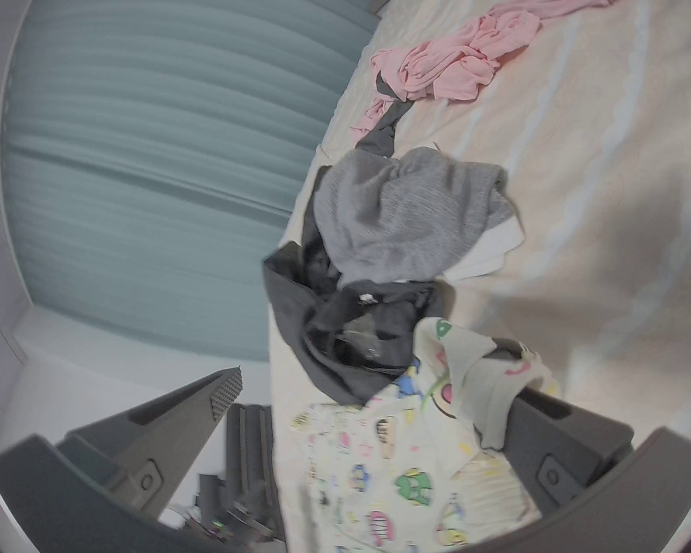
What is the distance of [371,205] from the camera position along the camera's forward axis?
212mm

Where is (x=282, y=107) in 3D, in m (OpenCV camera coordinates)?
(-0.336, -0.887, 0.981)

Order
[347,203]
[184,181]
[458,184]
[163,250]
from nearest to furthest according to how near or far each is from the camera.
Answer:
1. [458,184]
2. [347,203]
3. [184,181]
4. [163,250]

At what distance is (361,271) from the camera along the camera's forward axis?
22.5 cm

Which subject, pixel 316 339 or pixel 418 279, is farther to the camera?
pixel 316 339

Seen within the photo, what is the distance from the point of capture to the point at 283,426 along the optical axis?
0.578 metres

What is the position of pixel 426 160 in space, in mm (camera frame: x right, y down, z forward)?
(87, -120, 212)

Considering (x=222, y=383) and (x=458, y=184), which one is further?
(x=458, y=184)

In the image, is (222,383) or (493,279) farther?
(493,279)

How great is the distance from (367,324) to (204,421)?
0.172 m

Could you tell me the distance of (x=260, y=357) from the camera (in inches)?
85.71

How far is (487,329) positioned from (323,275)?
0.747 feet

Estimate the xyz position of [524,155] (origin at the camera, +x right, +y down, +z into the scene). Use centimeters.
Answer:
(15.4, -10.0, 14.5)

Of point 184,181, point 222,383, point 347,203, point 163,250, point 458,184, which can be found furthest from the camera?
point 163,250

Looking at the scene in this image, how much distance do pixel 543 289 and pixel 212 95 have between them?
143.8 centimetres

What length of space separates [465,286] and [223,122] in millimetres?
1347

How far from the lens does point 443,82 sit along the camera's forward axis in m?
0.201

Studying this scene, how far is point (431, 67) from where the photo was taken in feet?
0.640

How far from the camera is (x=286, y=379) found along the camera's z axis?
623mm

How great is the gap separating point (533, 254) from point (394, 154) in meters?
0.273

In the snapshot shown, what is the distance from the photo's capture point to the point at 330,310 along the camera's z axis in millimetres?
227

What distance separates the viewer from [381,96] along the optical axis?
0.372 meters

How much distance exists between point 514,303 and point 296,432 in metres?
0.544
